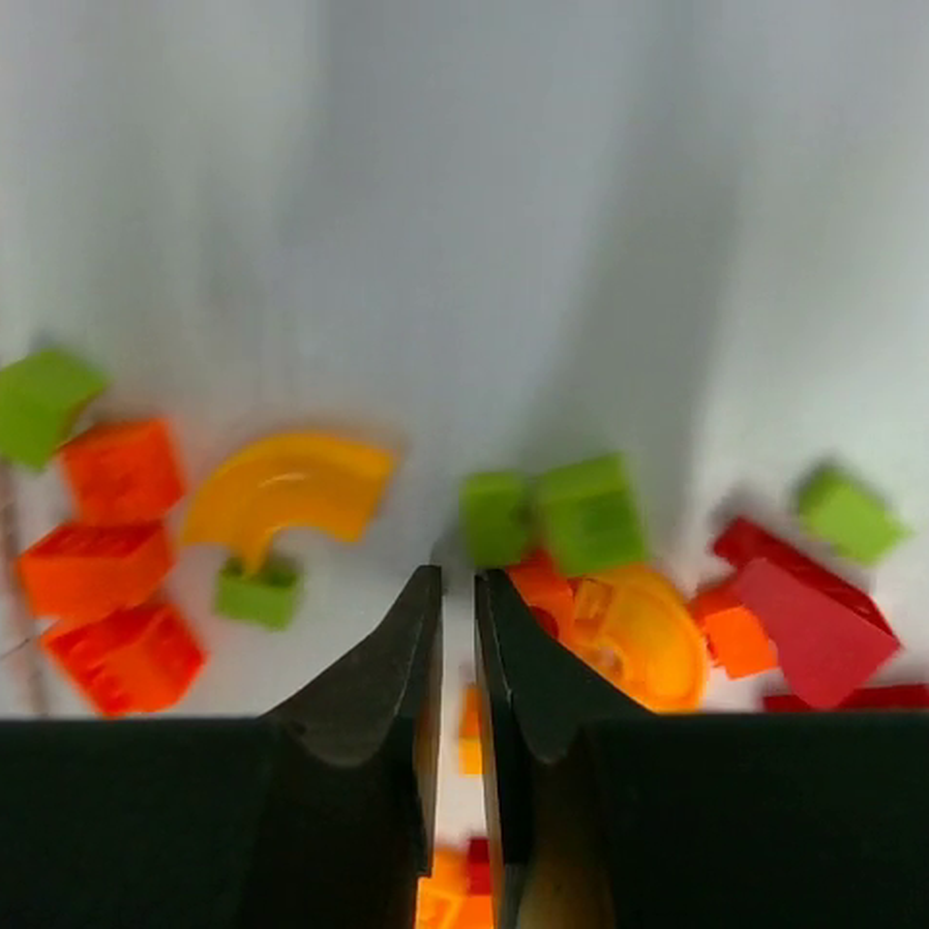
Sweeping the red lego brick at (831, 649) away from the small green brick at (39, 395) means moving it which way in the image, left or right? Return JSON.
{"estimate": "right"}
Would packing the small green brick at (39, 395) away shrink the tally of items right of the gripper in the camera's view? Return JSON.
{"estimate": "no"}
